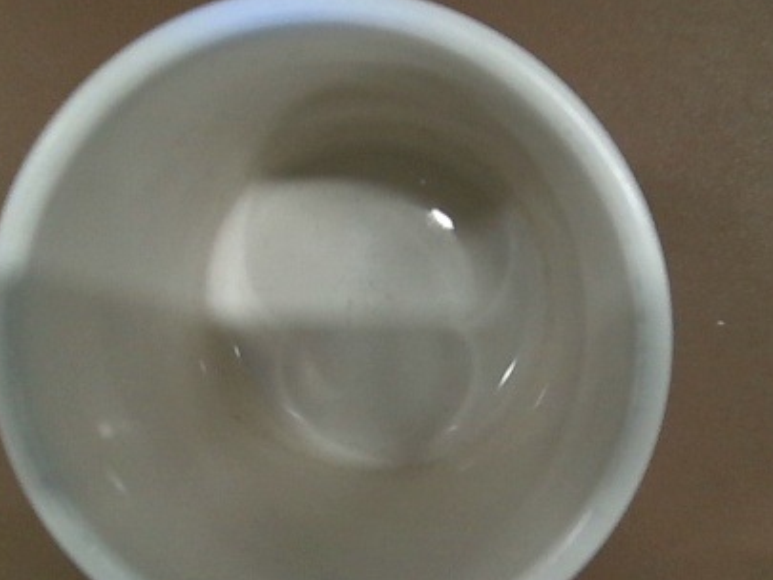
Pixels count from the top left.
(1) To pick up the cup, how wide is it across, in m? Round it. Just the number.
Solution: 0.10
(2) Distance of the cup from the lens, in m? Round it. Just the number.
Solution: 0.18
